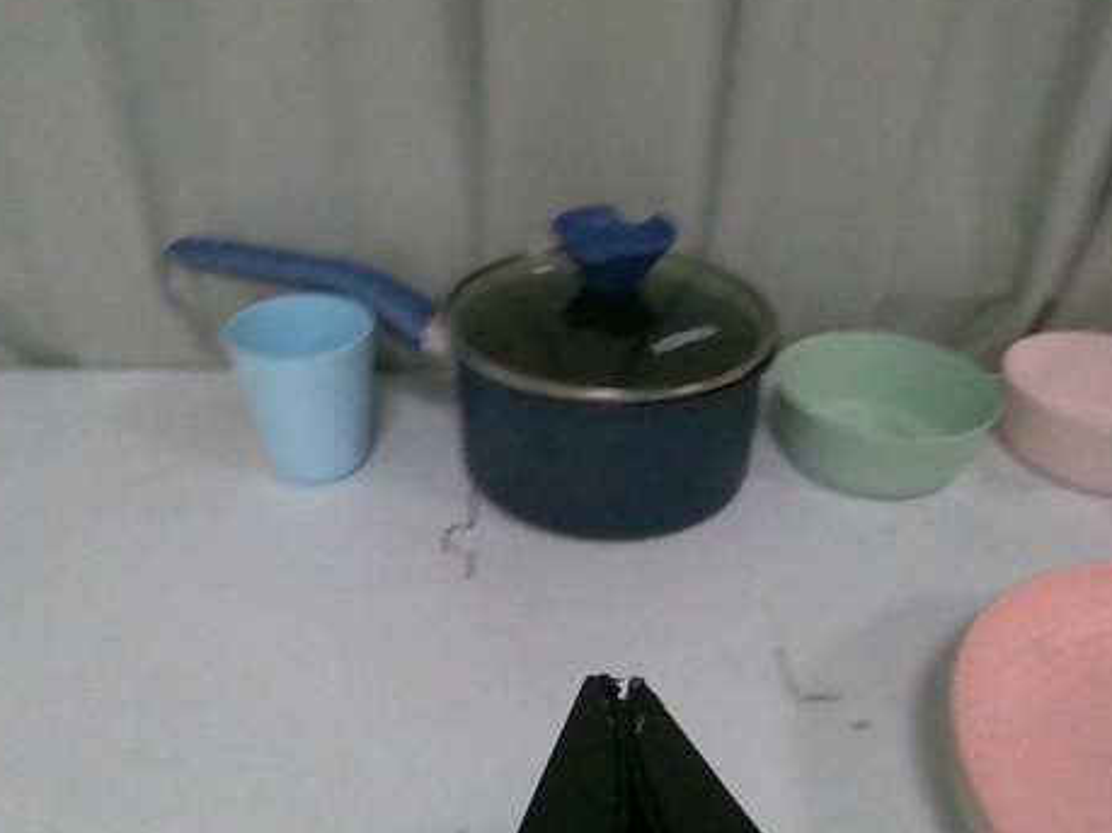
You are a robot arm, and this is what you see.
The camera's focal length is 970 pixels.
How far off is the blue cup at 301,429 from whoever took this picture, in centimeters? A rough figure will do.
Approx. 51 centimeters
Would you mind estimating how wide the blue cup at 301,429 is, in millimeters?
Approx. 66 millimeters
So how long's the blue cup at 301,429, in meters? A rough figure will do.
Approx. 0.10 meters
